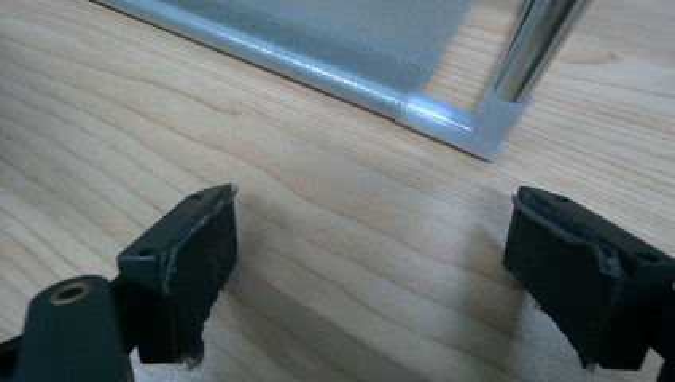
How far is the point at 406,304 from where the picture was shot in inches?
3.82

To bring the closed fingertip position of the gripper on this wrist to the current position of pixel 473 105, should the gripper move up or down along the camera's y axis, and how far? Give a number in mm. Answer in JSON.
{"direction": "up", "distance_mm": 38}

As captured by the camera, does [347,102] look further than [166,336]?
Yes

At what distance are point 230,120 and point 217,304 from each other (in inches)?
2.59

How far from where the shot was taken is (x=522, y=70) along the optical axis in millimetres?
86

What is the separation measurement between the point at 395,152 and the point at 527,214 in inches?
2.01

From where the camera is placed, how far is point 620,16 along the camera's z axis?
153 millimetres

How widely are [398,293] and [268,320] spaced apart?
3.7 cm

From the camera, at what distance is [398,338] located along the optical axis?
0.093m

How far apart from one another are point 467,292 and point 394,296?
21mm

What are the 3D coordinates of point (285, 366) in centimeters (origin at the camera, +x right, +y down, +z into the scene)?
(-1.3, 4.6, 9.0)

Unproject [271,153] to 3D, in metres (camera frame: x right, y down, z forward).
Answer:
(-0.023, -0.013, 0.120)

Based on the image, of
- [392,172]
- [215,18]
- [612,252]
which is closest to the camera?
[612,252]

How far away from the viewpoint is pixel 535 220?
77mm

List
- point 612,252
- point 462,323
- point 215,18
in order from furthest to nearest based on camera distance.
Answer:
point 215,18 → point 462,323 → point 612,252

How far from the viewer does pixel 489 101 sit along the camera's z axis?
0.098m

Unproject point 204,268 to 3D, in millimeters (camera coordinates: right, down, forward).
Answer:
(-28, 17, 74)

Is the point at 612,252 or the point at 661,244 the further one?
the point at 661,244

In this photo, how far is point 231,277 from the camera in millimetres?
100

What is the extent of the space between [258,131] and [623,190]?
125 millimetres

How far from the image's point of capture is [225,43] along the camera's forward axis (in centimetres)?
13.8

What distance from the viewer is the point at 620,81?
0.444ft

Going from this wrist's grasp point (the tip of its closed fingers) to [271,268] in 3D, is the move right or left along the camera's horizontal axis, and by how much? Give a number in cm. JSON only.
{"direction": "left", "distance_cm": 2.8}

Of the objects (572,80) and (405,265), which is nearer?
(405,265)

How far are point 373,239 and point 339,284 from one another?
0.017m

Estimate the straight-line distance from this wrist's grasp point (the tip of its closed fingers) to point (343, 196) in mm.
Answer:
8

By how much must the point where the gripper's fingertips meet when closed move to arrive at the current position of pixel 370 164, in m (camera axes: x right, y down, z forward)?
(0.002, -0.015, 0.006)
